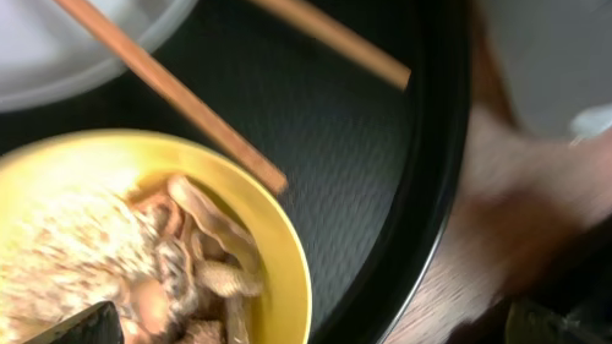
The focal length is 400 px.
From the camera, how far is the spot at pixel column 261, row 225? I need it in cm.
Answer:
15.8 cm
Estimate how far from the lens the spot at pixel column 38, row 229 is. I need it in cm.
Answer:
14.4 cm
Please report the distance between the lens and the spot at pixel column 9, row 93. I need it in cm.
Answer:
15.2 cm
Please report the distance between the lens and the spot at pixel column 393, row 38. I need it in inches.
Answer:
8.2 in
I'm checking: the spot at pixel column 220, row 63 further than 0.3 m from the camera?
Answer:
Nope
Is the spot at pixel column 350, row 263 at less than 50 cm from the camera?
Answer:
Yep
